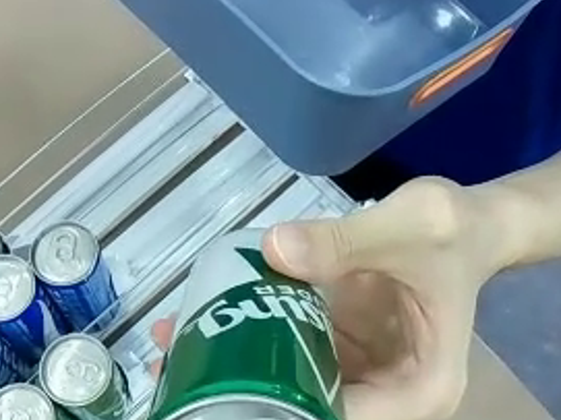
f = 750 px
What distance separates the spot at pixel (239,23) from the camera? Measure in centimeters. Number only. Answer: 36.9
Between the spot at pixel (166,143) and the spot at pixel (543,67), what's closest to the camera? Answer: spot at pixel (543,67)
Please report the distance between the lens and the spot at pixel (321,187). Measure in centimeters. Number only. Answer: 71.7
farther from camera: the spot at pixel (365,123) or the spot at pixel (40,102)? Answer: spot at pixel (40,102)
